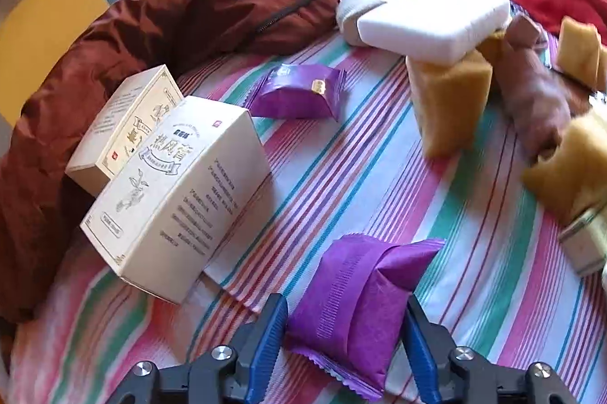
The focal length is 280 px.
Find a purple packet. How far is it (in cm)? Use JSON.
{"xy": [346, 321], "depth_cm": 10.1}
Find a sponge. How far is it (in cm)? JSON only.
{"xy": [449, 95], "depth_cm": 11.9}
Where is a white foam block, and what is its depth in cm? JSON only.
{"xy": [439, 22], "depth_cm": 10.1}
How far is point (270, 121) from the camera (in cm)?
18.5
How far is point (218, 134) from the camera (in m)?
0.121
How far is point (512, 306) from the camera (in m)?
0.124
